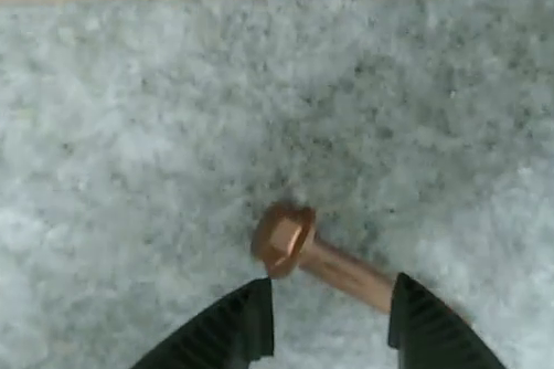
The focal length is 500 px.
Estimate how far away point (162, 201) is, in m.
0.136
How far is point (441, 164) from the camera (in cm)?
14.3
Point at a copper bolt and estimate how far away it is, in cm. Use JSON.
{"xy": [285, 239], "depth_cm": 12.9}
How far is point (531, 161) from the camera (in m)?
0.146
